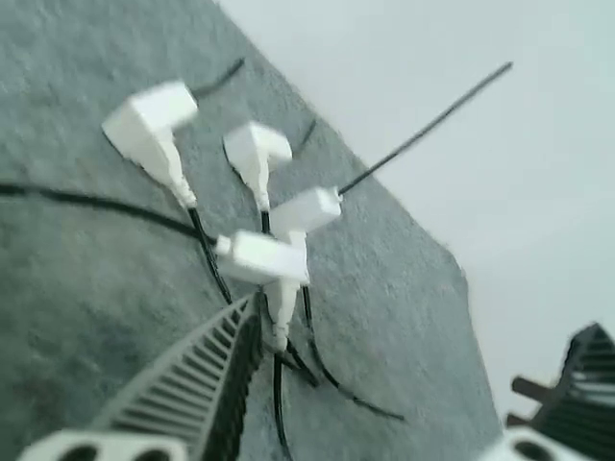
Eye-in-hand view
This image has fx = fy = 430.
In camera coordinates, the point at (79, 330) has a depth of 173 mm.
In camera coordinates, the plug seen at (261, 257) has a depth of 249 mm.
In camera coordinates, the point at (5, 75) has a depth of 196 mm.
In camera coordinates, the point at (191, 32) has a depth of 340 mm.
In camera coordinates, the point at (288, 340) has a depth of 270 mm.
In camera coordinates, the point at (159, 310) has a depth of 206 mm.
